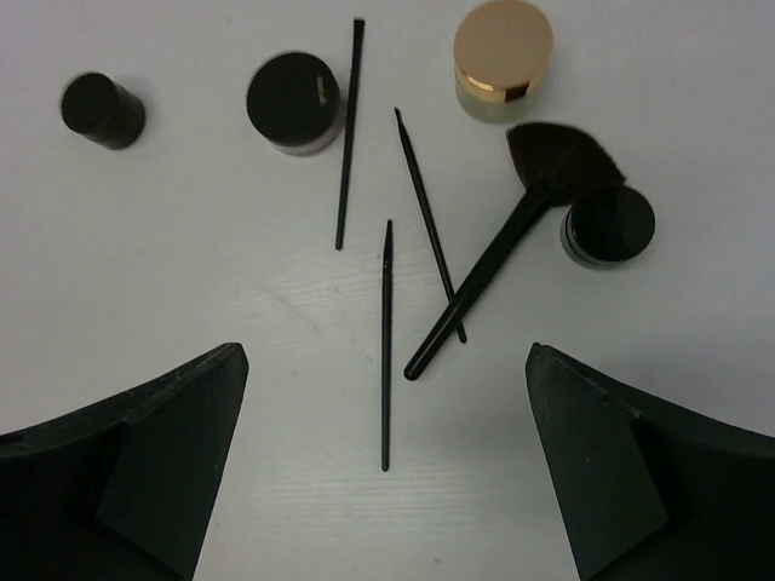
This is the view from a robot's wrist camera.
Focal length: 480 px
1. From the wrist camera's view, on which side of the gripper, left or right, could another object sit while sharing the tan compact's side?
Right.
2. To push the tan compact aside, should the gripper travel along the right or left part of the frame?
Right.
